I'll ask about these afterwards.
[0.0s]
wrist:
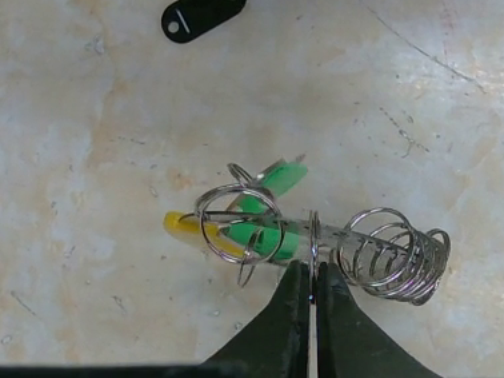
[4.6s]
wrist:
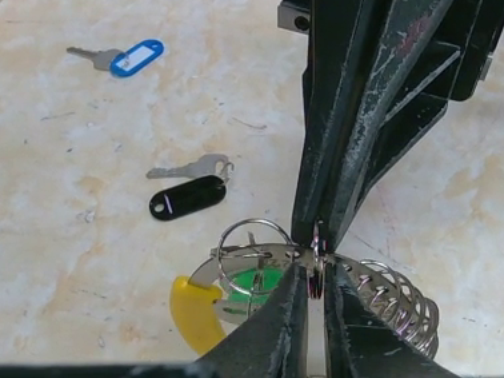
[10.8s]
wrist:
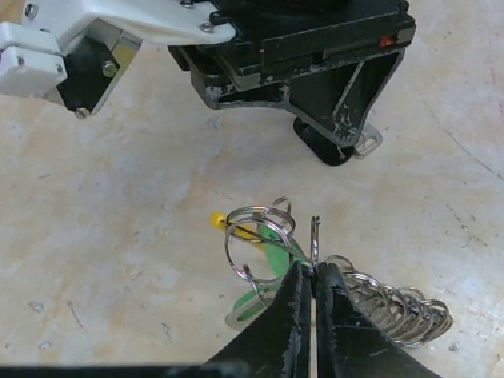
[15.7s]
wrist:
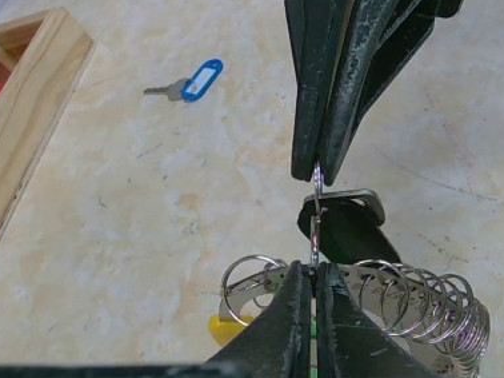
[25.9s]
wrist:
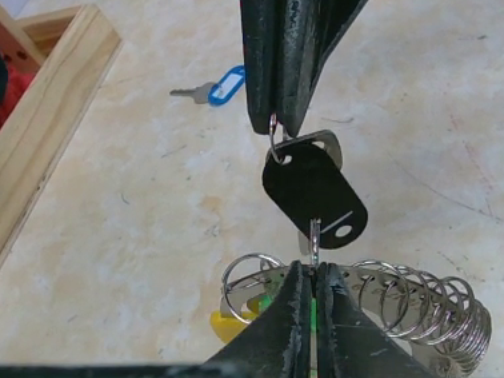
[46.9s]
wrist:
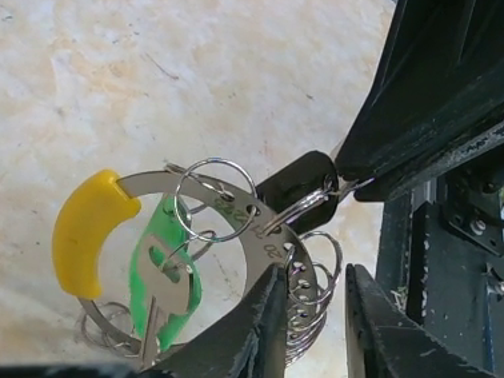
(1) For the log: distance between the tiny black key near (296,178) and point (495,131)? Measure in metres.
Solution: 0.053 metres
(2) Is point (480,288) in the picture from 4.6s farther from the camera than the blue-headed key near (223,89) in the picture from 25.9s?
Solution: no
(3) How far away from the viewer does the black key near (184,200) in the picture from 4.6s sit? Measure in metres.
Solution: 0.330 metres
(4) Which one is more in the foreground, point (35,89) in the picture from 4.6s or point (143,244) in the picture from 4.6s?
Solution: point (143,244) in the picture from 4.6s
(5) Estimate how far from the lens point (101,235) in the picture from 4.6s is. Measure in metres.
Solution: 0.325 metres
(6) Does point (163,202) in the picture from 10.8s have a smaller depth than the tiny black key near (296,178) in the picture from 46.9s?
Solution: no
